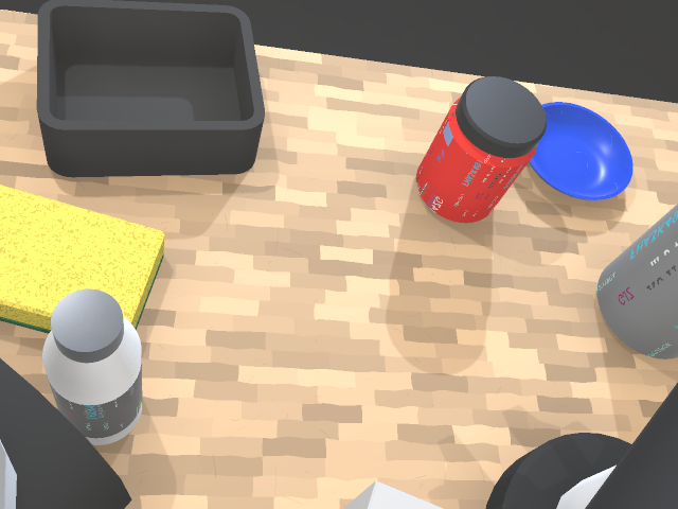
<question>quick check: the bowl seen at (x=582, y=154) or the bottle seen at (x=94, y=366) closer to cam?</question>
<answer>the bottle</answer>
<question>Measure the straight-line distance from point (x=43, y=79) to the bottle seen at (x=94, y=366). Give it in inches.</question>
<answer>approximately 8.8 inches</answer>
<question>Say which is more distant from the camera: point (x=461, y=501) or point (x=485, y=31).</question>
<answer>point (x=485, y=31)</answer>
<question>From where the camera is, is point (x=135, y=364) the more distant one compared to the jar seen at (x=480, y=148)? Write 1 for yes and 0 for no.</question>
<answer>0</answer>
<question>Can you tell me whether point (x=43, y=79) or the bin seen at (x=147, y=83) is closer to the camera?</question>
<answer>point (x=43, y=79)</answer>
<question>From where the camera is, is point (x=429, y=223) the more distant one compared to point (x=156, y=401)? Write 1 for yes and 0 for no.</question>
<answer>1</answer>
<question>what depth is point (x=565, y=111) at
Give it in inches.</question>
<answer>approximately 24.0 inches</answer>
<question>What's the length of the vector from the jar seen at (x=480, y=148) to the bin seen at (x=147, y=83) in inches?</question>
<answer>approximately 9.7 inches</answer>
